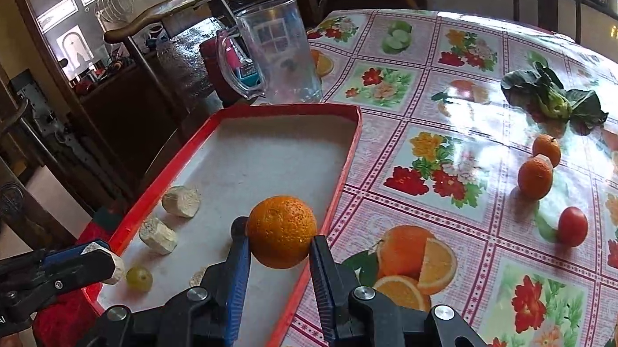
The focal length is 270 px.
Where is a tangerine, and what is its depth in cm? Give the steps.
Position in the image: (281, 226)
Edges: (265, 265), (294, 197)
Size in pixels = sqrt((294 - 265)^2 + (265 - 197)^2) = 74 px
Actual size ≈ 3.4 cm
Distance = focal length * actual size / size in pixels = 270 * 3.4 / 74 = 12.4 cm
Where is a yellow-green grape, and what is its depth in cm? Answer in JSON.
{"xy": [139, 279], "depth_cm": 20.8}
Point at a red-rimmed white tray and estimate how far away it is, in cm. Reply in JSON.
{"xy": [249, 154], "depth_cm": 32.1}
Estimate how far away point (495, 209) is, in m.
0.171
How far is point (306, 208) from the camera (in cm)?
12.5
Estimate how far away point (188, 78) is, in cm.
71.0
